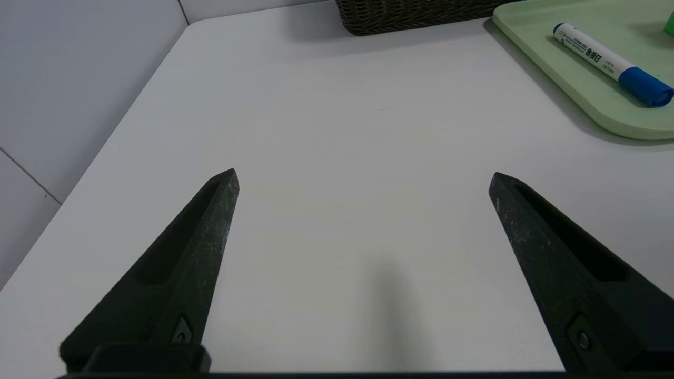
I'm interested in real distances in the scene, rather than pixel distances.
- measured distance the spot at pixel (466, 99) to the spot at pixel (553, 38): 15.0 cm
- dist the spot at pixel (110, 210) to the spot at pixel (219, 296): 13.4 cm
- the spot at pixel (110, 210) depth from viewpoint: 26.1 cm
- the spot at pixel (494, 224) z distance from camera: 20.6 cm
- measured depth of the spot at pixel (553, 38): 35.7 cm
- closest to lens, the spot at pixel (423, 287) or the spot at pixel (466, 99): the spot at pixel (423, 287)
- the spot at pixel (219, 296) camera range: 19.6 cm
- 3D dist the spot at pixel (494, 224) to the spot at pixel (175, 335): 18.7 cm
